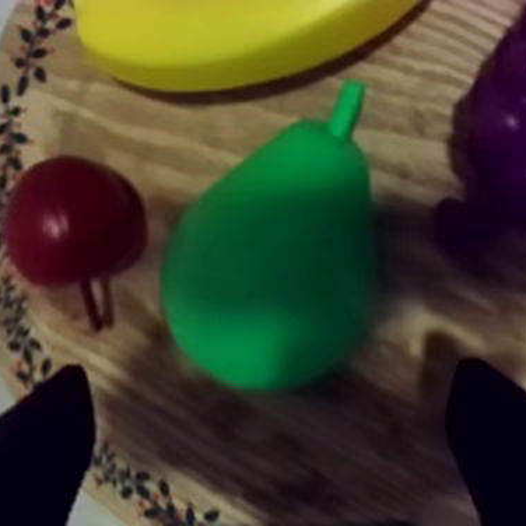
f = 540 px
1. If your eyes travel down the frame, which of the banana or the pear is the final one they meet?
The pear
2. If the picture loses rows of pixels from its bottom, does the banana outlast the small red fruit at column 72, row 221?
Yes
3. From the camera's view, is the claim 'the pear is not right of the small red fruit at column 72, row 221' mistaken?
Yes
4. Suppose the small red fruit at column 72, row 221 is centered in the frame; which way should the camera turn to center the pear instead, left or right?
Right
